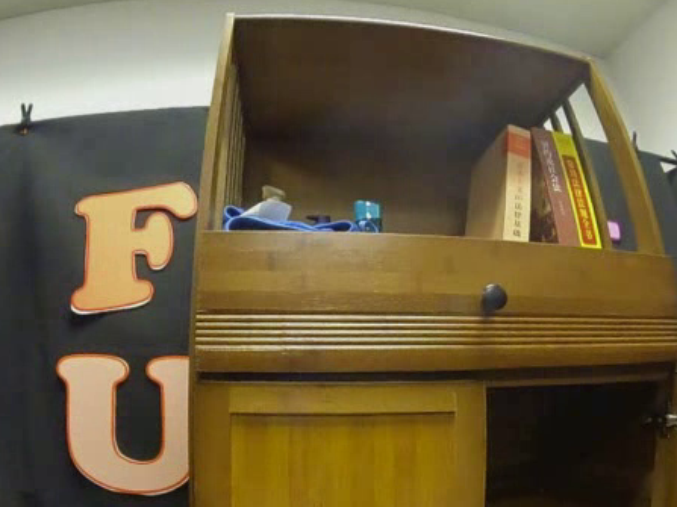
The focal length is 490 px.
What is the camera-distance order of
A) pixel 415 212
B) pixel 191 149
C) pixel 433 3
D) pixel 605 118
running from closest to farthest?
pixel 605 118
pixel 415 212
pixel 191 149
pixel 433 3

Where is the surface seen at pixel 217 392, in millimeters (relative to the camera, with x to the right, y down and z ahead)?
(-112, 145, 421)

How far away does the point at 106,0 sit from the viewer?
1.85 metres

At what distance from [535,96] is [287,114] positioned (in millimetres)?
484

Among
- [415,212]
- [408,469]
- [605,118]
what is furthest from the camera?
[415,212]

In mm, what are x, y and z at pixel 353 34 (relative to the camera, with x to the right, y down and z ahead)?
(32, -422, 739)

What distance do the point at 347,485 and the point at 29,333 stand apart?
827 millimetres

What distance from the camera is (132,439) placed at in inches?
31.45

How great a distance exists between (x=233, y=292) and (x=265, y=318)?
4.3 cm

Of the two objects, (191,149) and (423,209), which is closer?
(423,209)

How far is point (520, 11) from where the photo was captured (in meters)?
2.04

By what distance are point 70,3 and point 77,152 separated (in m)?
1.48

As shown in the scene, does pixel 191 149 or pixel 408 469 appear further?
pixel 191 149

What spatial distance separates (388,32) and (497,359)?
24.07 inches

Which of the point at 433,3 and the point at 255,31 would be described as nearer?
the point at 255,31

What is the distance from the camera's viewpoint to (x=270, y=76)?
82.2 centimetres

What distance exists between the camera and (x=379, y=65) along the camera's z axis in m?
0.81

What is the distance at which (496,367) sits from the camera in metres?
0.46

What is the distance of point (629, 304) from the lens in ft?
1.68

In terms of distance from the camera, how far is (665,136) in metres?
1.81

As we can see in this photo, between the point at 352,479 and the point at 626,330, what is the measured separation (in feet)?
1.22

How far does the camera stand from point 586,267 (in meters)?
0.53

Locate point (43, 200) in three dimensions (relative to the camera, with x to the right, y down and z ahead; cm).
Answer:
(-69.8, -17.6, 101.1)
